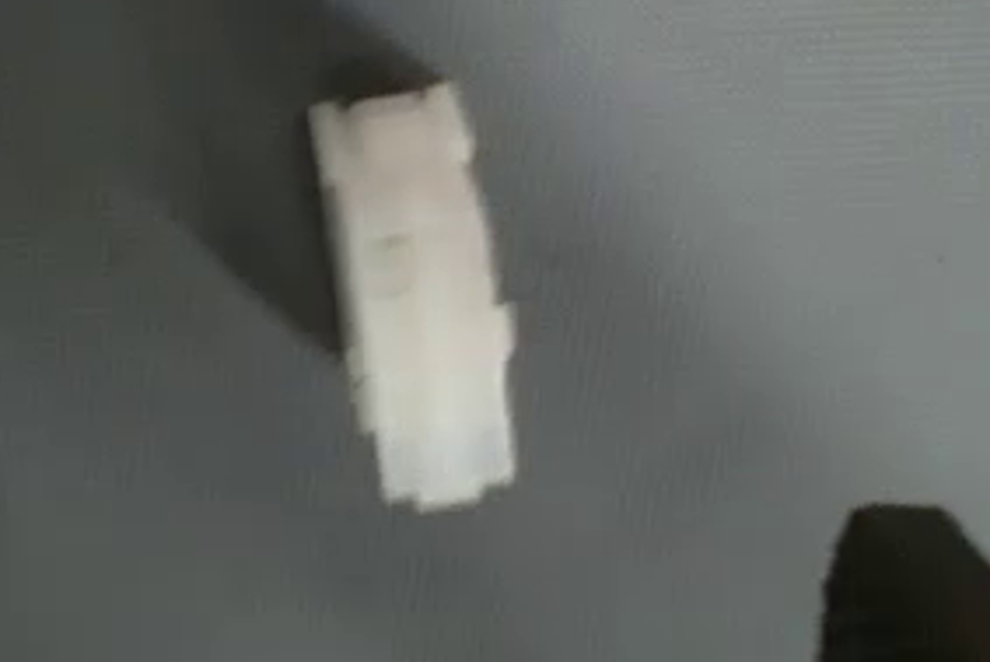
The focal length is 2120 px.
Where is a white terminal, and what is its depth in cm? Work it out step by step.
Location: (414, 250)
Edge pixels: (393, 95), (455, 507)
Apparent size = sqrt((455 - 393)^2 + (507 - 95)^2) = 417 px
Real size ≈ 3.3 cm
Depth = focal length * real size / apparent size = 2120 * 3.3 / 417 = 16.8 cm
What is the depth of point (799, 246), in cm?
18.1
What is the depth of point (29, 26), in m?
0.171
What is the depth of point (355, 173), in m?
0.167
